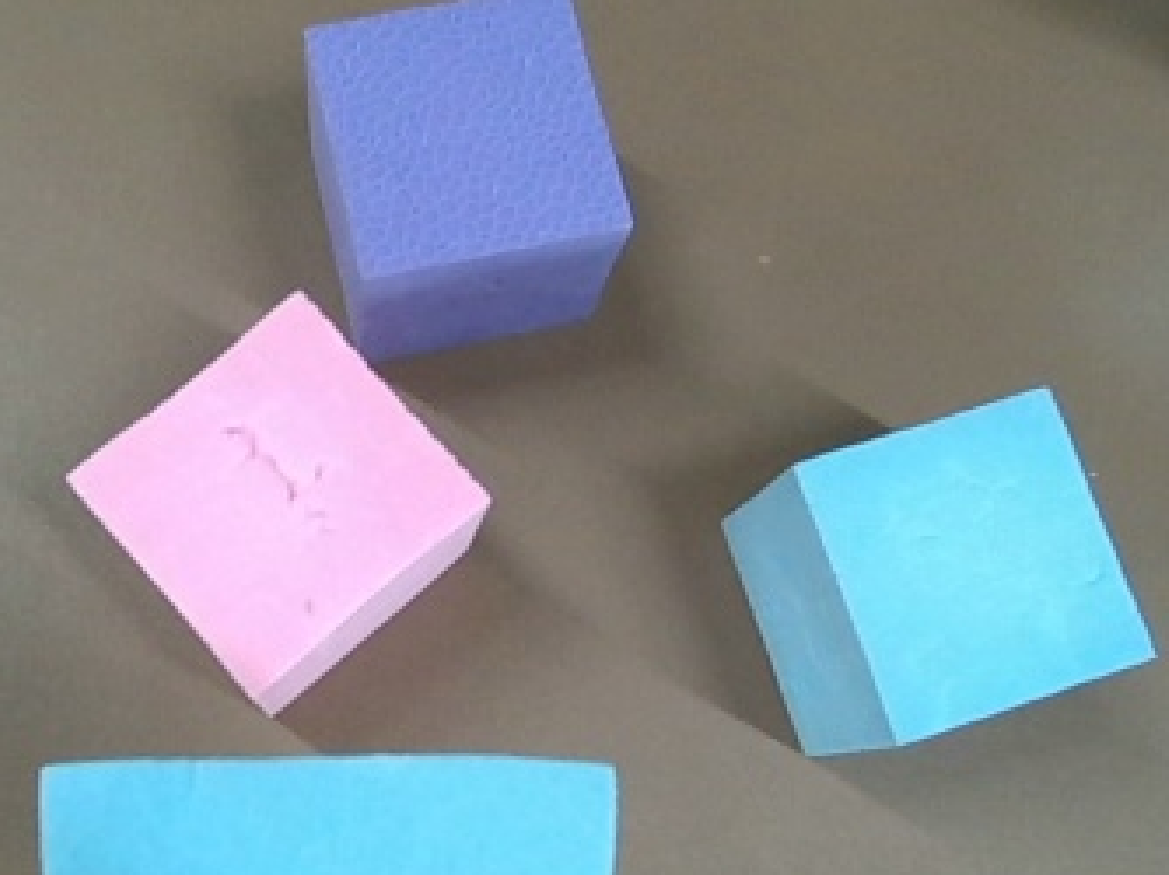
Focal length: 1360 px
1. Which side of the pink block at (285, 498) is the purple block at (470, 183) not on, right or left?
left
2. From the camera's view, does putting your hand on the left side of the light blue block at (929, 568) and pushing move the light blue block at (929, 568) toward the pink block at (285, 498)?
no
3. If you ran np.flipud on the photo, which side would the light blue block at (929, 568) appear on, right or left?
right
